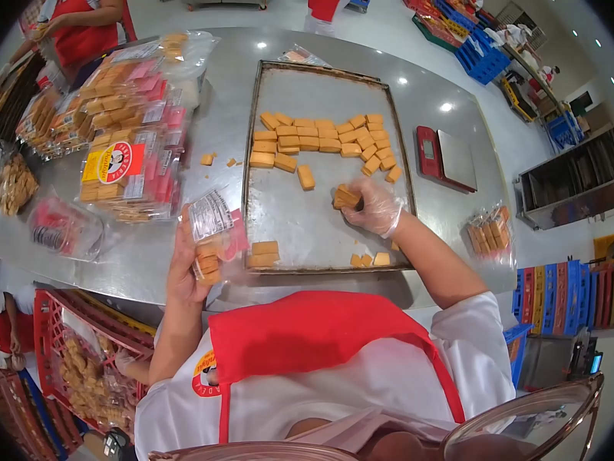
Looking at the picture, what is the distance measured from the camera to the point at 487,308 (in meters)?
0.256

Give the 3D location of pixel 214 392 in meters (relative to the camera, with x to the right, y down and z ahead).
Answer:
(-0.091, 0.158, 0.178)

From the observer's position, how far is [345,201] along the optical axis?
0.377 meters

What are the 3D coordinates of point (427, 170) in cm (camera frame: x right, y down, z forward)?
(29.0, -14.4, 49.9)

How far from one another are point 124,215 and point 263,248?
9.87 inches

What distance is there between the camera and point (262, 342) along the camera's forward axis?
0.223 meters

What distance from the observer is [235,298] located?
0.373 meters

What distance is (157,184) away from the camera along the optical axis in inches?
11.43

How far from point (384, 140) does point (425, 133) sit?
0.595 feet

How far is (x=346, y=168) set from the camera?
16.94 inches

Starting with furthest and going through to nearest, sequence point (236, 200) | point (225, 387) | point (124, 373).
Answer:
point (124, 373) > point (236, 200) > point (225, 387)

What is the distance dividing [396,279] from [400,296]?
1.42 inches

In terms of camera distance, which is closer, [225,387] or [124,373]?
[225,387]

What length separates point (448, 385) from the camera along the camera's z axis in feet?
0.519

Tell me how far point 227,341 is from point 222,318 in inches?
1.43

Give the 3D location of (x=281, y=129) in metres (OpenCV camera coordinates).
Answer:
(-0.044, -0.177, 0.387)

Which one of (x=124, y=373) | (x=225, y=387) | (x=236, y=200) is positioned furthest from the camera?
(x=124, y=373)

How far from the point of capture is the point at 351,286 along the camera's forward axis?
1.411ft

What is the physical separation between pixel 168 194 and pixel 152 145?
9.6 centimetres

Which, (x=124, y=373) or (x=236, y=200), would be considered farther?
(x=124, y=373)

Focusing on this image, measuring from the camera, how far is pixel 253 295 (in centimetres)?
38.0

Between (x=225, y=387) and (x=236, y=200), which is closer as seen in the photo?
(x=225, y=387)

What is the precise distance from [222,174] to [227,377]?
347 mm
